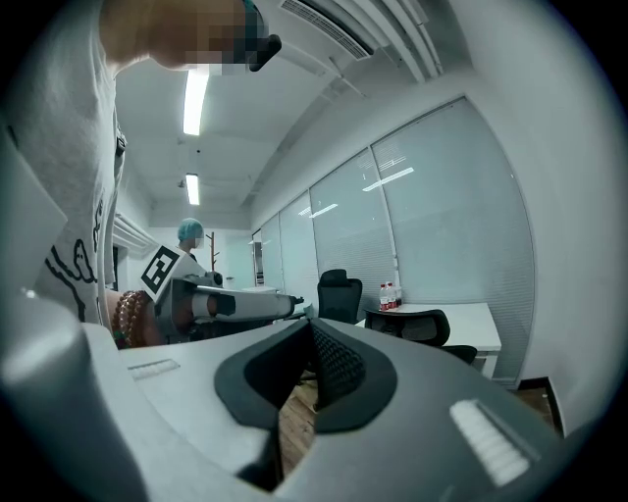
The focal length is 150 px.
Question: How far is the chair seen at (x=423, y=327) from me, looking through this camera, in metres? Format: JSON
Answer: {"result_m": 0.390}

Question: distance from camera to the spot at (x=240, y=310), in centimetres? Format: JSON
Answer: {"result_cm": 13.0}

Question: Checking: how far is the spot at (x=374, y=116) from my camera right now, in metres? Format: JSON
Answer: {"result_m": 1.209}

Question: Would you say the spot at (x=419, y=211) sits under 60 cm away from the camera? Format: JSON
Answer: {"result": false}

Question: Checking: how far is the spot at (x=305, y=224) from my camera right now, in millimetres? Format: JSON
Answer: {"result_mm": 2201}

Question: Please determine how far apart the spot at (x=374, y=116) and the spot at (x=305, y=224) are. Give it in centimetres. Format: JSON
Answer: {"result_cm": 164.2}

